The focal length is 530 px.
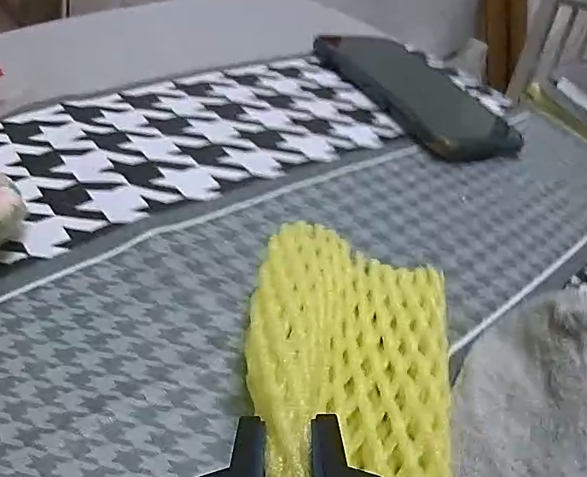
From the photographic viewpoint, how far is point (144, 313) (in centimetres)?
17.2

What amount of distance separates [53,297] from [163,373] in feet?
0.169

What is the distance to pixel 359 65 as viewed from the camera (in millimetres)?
345

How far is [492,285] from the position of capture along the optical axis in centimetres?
21.4

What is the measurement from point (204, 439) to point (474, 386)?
0.284ft

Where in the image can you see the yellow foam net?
(351,334)

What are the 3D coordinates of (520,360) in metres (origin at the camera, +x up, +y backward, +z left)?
(-0.039, -0.160, -0.076)

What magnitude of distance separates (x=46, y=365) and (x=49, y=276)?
0.040m

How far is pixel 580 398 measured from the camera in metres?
0.150

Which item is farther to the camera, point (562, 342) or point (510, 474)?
point (562, 342)

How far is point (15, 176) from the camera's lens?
219 millimetres

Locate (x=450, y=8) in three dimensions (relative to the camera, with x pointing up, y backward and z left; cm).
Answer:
(93.7, -190.7, -62.3)

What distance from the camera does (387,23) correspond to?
174.9 centimetres

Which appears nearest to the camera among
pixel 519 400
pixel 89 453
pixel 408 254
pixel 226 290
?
pixel 89 453

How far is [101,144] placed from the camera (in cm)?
24.6

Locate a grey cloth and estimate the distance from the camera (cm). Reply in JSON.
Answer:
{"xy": [538, 427], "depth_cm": 14.5}

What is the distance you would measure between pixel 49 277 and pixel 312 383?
11.0 centimetres

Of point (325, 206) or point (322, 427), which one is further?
point (325, 206)

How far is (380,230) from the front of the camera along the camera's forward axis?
0.229 m
